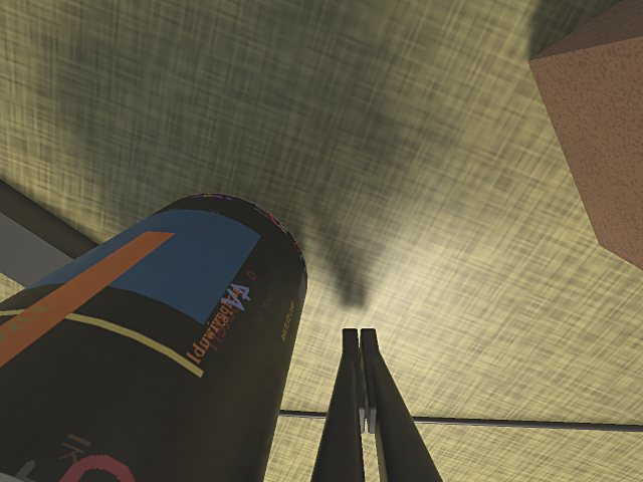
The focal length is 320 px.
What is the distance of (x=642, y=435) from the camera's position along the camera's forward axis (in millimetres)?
165

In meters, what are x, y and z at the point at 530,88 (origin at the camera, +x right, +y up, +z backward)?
(0.070, 0.051, -0.108)

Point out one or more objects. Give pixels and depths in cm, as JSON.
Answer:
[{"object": "block", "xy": [34, 239], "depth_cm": 13.0}, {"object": "can", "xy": [155, 351], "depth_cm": 5.6}]

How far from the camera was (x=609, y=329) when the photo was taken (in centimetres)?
14.2

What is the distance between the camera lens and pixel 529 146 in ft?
0.38

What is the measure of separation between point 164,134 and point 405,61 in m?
0.09

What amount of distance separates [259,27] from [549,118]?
103mm

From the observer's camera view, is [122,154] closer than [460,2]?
No

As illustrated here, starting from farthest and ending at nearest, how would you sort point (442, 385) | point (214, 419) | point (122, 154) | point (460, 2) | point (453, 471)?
1. point (453, 471)
2. point (442, 385)
3. point (122, 154)
4. point (460, 2)
5. point (214, 419)

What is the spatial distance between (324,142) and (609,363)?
0.16 metres

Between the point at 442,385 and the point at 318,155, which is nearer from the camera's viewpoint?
the point at 318,155

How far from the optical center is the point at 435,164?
12.0 cm

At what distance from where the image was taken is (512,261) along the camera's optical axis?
133 millimetres

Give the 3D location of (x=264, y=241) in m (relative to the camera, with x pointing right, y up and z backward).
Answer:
(-0.019, 0.000, -0.109)

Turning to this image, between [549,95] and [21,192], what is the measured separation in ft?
0.68

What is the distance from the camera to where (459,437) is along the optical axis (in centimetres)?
17.6

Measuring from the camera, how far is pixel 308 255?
0.458 ft

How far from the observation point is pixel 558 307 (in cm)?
14.0
